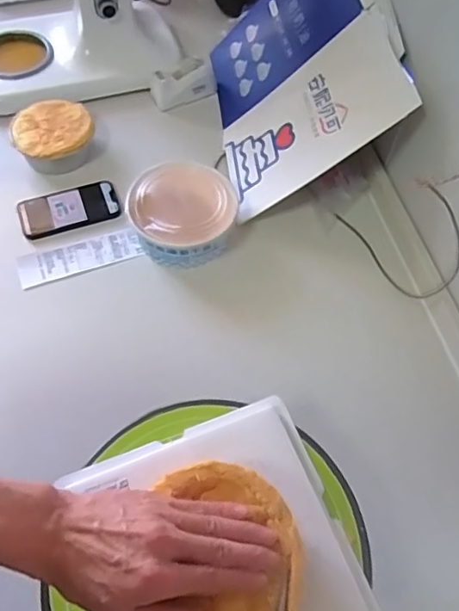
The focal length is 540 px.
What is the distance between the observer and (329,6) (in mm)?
839

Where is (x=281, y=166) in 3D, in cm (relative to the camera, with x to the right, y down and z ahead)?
(8.0, -21.6, 83.3)

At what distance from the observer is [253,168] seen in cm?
87.7

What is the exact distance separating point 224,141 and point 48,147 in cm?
29.0

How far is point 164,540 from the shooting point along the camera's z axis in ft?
1.33

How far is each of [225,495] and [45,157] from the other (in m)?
0.62

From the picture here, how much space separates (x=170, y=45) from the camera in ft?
3.23

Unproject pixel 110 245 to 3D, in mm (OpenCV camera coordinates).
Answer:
(-180, -92, 830)

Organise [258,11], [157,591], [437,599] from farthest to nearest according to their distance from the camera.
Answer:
[258,11], [437,599], [157,591]

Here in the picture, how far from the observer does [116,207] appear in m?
0.86

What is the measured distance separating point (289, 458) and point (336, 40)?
0.63 m

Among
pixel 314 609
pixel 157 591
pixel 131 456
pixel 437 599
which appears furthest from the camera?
pixel 437 599

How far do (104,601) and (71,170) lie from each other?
2.271ft

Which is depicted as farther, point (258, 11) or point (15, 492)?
point (258, 11)

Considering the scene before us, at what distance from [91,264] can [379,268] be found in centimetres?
43.2

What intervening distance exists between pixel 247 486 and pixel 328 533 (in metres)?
0.11

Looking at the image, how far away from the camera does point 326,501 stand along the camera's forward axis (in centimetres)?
52.9

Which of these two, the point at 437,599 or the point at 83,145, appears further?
the point at 83,145

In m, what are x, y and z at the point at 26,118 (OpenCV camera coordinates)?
(-0.323, -0.299, 0.866)

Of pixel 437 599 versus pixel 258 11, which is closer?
pixel 437 599

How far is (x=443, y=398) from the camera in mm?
724

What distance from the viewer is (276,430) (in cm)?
55.3

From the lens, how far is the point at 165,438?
558 mm
